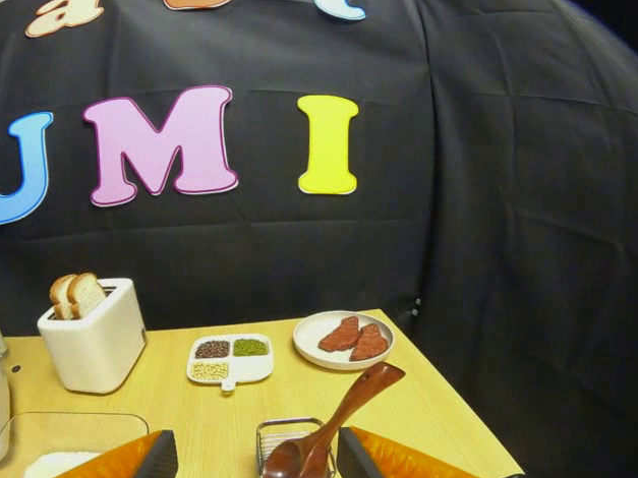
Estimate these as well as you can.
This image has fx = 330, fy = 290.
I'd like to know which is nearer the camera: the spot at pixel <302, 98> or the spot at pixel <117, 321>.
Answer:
spot at pixel <117, 321>
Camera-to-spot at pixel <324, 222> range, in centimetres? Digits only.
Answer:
87.5
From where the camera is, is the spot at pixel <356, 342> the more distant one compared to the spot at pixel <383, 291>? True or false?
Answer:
false
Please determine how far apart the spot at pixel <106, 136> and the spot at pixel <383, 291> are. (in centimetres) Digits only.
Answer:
91.9
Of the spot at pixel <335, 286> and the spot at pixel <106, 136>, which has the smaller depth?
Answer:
spot at pixel <106, 136>
